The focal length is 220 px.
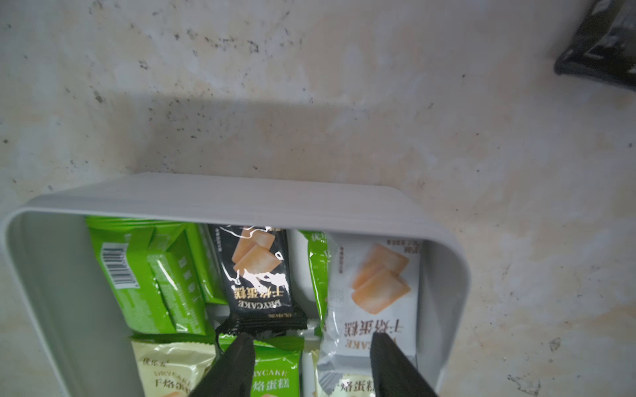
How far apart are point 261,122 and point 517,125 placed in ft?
0.434

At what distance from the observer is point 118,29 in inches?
4.45

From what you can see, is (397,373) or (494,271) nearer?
(397,373)

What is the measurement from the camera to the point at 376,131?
0.390 ft

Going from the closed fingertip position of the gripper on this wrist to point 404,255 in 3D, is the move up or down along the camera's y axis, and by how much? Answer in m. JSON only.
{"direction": "up", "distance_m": 0.029}

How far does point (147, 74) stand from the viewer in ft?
0.389

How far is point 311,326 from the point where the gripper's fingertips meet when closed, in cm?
5.0

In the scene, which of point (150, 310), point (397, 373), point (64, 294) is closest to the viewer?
point (397, 373)

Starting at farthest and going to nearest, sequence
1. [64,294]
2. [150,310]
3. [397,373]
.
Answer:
[150,310], [64,294], [397,373]

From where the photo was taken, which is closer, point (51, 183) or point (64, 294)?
point (64, 294)

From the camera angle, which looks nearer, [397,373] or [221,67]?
[397,373]

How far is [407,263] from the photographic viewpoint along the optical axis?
10.5 cm

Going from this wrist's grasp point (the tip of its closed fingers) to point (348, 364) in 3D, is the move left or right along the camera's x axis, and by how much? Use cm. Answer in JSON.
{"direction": "right", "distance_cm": 1.8}

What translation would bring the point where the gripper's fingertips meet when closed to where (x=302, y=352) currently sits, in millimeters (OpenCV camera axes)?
(-7, 30, 38)

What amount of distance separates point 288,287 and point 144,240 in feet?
0.264

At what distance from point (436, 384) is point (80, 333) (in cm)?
17.6

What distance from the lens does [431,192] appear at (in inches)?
4.99

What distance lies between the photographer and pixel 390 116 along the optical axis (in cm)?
11.6

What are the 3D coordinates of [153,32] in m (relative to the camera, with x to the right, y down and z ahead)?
(-0.081, -0.082, 0.112)

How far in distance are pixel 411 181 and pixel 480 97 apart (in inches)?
1.93

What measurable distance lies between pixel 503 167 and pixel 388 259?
0.081 m

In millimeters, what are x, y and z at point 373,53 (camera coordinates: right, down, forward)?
(29, -70, 108)

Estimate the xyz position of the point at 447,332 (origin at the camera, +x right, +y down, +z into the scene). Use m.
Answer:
(0.055, 0.049, 0.092)

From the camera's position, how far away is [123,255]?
0.116 metres

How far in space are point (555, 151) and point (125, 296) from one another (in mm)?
243

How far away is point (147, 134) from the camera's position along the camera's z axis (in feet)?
0.422

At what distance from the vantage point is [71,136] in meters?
0.132
